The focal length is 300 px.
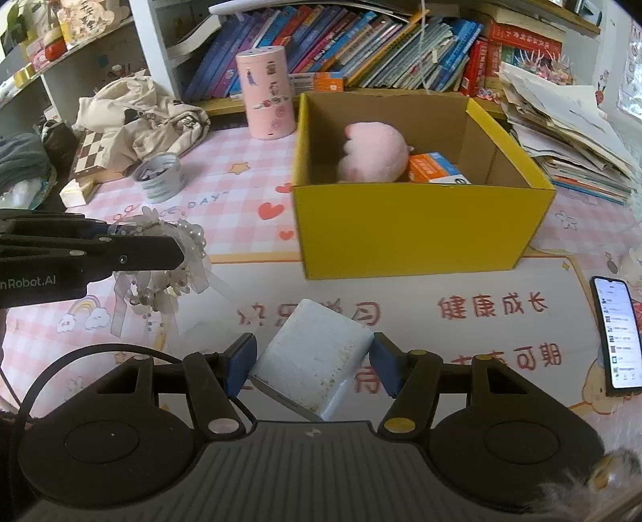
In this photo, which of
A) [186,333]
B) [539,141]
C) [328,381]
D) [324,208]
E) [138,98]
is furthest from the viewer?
[138,98]

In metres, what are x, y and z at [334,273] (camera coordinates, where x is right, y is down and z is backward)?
(0.025, 0.006, -0.300)

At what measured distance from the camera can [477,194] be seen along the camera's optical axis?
21.1 centimetres

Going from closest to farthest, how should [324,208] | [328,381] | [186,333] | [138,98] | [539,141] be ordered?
[328,381], [324,208], [186,333], [539,141], [138,98]

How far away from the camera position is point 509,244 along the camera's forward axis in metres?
0.258

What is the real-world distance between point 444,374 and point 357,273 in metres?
0.217

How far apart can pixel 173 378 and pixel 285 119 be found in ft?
1.636

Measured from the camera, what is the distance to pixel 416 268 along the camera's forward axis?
291 mm

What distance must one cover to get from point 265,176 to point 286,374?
366 mm

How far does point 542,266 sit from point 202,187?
1.619ft

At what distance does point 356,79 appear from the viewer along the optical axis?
1.739 ft

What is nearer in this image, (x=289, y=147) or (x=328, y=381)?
(x=328, y=381)

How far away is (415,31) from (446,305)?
21.26 inches

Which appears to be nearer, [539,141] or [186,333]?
[186,333]

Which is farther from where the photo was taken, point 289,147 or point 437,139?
point 289,147

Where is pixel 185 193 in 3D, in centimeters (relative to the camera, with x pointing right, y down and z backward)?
(-19.4, -11.5, -42.8)

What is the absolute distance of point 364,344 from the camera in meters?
0.129

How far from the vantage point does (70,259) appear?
0.296ft

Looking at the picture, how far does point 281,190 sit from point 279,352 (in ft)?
1.042

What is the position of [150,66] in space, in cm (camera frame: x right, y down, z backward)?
(-31.6, -39.9, -43.2)

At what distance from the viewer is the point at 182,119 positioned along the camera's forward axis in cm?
49.9

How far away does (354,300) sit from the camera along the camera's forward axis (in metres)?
0.291

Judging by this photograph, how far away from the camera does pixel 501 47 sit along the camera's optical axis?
42.9 cm
